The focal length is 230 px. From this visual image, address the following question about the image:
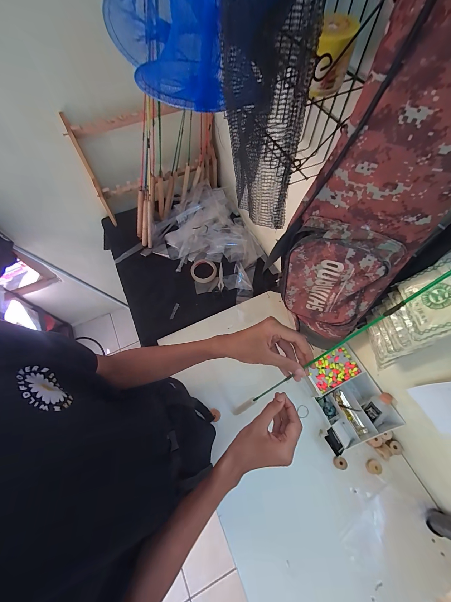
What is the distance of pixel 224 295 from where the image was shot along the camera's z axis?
0.817 meters

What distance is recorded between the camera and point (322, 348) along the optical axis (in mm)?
630

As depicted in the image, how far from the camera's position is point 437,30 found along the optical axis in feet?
0.590

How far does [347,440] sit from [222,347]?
1.667 feet

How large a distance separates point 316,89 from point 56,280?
4.128 feet

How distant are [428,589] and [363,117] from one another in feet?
2.957

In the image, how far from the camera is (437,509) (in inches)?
21.51

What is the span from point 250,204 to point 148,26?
433 millimetres

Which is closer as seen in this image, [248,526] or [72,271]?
[248,526]

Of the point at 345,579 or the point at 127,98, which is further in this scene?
the point at 127,98

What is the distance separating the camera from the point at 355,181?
28.2cm

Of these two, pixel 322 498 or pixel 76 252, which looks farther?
pixel 76 252

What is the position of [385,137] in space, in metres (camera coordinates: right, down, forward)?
(0.166, -0.169, 0.240)

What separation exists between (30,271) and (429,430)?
164.5 centimetres

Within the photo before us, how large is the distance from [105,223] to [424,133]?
1036 millimetres

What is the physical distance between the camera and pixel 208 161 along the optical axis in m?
0.948

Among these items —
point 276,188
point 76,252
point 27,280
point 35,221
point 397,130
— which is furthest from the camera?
point 27,280

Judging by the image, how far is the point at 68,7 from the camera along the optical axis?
397 mm

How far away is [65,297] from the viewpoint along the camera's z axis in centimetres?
134.8

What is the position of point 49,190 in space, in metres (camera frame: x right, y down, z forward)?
(-0.619, -0.387, 0.815)

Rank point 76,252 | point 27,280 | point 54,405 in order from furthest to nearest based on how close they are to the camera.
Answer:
point 27,280 > point 76,252 > point 54,405

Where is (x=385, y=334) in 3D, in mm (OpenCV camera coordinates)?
(293, 61, 425)

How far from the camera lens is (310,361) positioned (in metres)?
0.330
